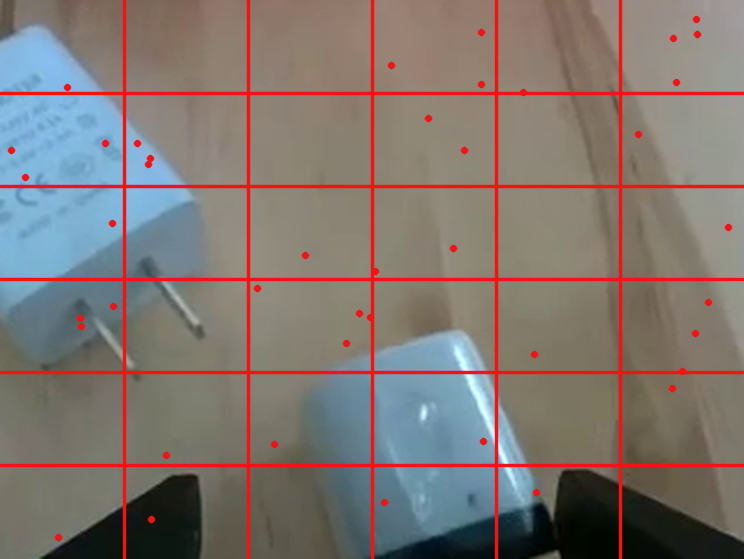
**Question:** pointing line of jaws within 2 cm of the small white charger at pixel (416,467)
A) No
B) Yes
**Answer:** B) Yes

